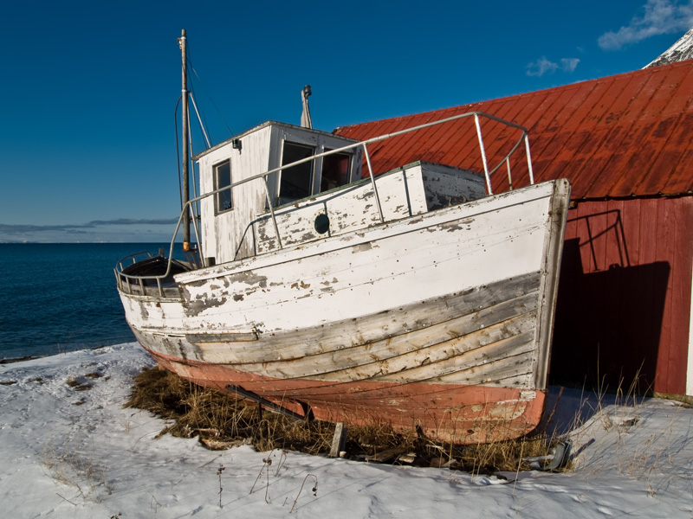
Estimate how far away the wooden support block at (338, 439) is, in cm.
475.2
